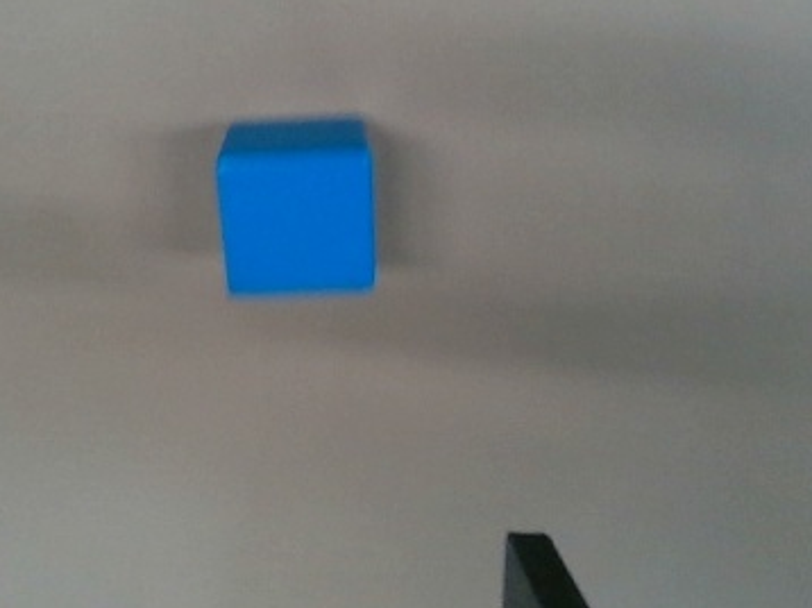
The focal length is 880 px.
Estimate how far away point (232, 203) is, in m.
0.285
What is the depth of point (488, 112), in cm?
32.3
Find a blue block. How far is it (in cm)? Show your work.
Position in the image: (298, 205)
Edges: (219, 210), (375, 204)
Size in pixels = sqrt((375 - 219)^2 + (210 - 204)^2) = 156 px
Physical size: about 5.1 cm
Depth = focal length * physical size / size in pixels = 880 * 5.1 / 156 = 28.8 cm
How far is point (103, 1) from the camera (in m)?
0.313
